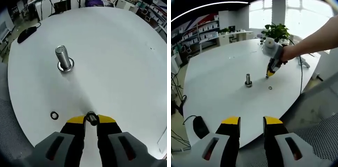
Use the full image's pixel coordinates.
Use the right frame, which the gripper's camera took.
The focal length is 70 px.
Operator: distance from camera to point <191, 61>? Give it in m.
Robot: 0.649
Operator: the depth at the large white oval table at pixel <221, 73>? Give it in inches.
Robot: 17.9
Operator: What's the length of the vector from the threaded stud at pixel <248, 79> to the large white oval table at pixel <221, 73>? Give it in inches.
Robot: 8.8
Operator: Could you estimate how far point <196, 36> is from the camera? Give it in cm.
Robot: 313.1
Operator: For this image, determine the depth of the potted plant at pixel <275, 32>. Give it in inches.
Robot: 31.4
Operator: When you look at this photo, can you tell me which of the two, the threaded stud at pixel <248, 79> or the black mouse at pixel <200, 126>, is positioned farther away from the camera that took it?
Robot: threaded stud
